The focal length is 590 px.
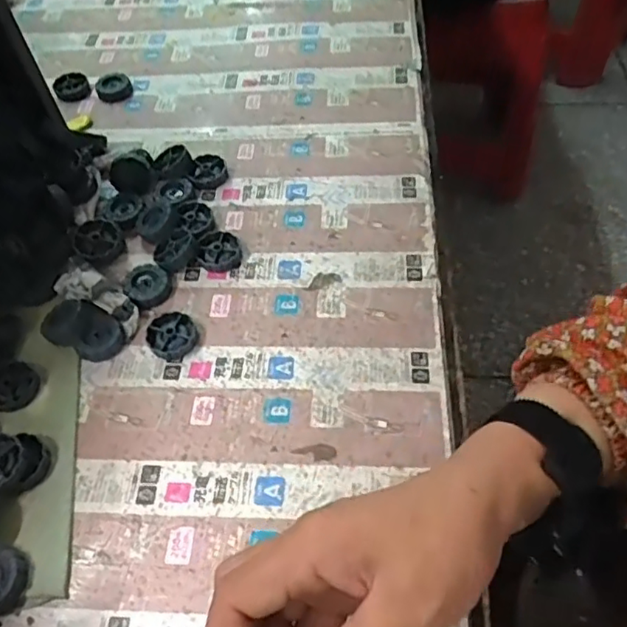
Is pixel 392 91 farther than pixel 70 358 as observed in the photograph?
Yes

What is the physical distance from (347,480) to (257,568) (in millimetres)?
160

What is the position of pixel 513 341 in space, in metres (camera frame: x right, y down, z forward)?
(0.409, 0.057, 1.203)

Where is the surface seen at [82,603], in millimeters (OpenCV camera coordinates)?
(-143, 180, 364)

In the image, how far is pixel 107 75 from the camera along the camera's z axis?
0.656m

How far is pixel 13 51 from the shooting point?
0.515 m

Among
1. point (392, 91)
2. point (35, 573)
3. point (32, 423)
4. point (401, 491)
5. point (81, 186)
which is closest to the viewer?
point (401, 491)

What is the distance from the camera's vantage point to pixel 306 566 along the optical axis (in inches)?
9.47

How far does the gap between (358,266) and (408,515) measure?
276 millimetres

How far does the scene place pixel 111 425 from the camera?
433mm

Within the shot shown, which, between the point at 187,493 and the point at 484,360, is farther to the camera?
the point at 484,360

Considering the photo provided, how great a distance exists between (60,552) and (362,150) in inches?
16.64

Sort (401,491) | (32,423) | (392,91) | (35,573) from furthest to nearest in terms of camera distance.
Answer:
(392,91)
(32,423)
(35,573)
(401,491)

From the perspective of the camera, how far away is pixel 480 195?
124.6 cm

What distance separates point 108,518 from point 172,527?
4.5cm

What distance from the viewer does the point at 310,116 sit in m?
0.602

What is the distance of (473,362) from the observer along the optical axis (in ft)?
3.909

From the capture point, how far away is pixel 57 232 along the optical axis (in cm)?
51.1

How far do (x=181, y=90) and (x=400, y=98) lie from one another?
9.59 inches

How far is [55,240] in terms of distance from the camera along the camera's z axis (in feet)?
1.662

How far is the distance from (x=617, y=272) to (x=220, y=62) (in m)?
0.949

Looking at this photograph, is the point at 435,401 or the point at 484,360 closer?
the point at 435,401

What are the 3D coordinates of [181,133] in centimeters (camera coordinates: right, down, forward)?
(-13.7, -18.8, 61.2)
